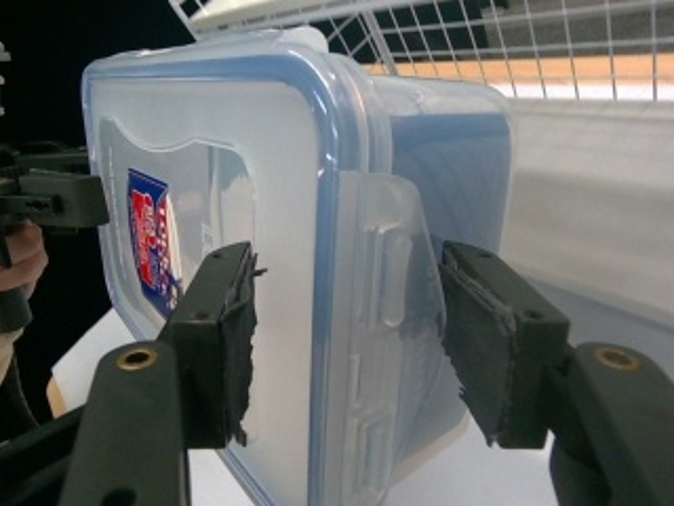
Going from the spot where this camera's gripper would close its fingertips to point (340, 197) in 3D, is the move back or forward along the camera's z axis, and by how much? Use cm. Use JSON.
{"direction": "back", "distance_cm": 3.4}

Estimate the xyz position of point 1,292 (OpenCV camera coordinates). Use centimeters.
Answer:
(-20.3, 2.4, 26.1)

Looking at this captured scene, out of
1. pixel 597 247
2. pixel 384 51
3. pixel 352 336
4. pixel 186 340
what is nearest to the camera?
pixel 186 340

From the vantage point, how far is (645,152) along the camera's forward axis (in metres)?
0.295

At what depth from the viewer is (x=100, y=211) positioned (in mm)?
204

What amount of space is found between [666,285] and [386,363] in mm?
219

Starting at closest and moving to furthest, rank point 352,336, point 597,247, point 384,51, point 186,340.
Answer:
point 186,340, point 352,336, point 597,247, point 384,51

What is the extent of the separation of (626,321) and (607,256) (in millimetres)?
37

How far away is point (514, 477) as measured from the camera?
23.4 cm

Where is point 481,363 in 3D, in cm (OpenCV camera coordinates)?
(2.5, 1.9, 8.1)

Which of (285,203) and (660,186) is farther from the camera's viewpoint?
(660,186)

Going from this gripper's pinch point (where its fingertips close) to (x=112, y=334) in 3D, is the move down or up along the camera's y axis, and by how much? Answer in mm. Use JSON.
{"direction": "down", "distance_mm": 83}

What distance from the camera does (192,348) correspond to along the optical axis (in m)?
0.065

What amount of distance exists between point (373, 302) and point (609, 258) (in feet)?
0.759

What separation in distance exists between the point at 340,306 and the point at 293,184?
26mm

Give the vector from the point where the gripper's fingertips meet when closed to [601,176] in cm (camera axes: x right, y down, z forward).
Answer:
(16.5, -5.7, 18.7)

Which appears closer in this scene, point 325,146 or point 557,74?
point 325,146

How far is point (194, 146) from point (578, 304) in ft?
0.770

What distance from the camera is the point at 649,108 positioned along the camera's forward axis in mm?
315

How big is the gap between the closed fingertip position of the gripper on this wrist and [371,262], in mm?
30

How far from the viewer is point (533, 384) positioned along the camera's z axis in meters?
0.073

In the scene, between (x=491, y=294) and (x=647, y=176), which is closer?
(x=491, y=294)

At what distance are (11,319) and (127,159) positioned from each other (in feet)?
0.525

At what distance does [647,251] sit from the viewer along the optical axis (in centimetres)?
25.7

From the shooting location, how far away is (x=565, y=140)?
13.14 inches

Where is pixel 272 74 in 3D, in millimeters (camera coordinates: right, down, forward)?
(-13, -35, 89)

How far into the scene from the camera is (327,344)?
8.5 centimetres
